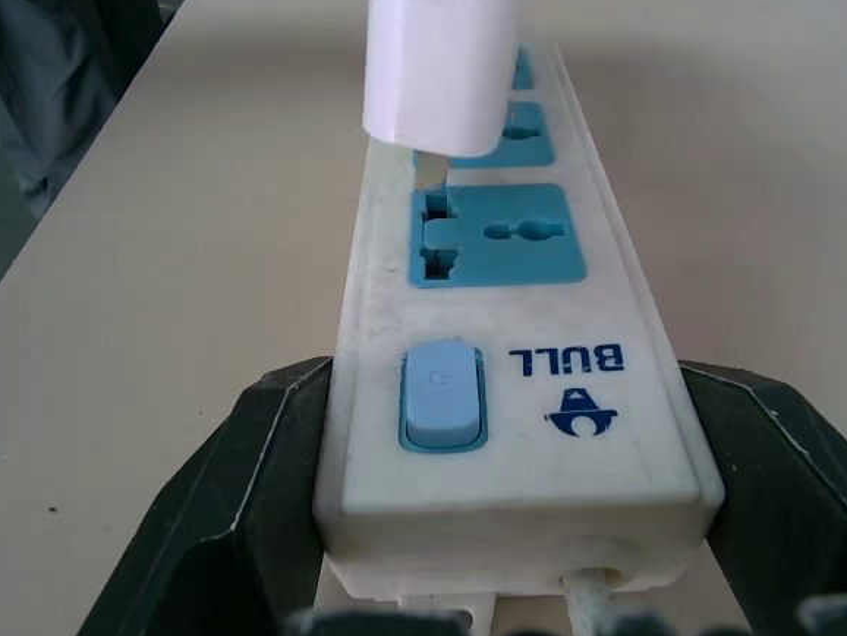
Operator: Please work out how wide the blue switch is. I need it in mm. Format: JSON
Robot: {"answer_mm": 12}
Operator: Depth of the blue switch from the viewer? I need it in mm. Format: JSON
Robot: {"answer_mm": 80}
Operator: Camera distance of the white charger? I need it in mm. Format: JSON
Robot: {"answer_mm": 87}
